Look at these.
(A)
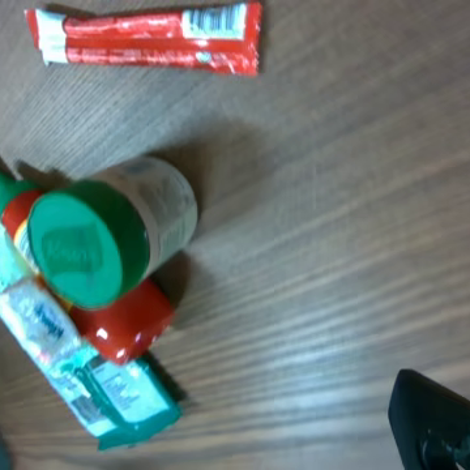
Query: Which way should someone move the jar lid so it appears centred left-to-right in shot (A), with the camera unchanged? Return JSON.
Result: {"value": "right"}
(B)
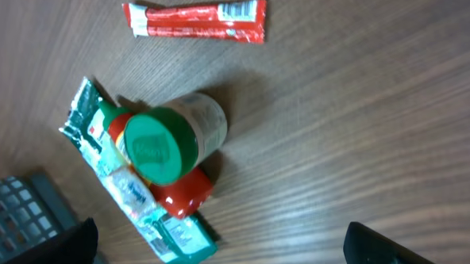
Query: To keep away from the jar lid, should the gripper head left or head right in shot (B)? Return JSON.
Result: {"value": "right"}
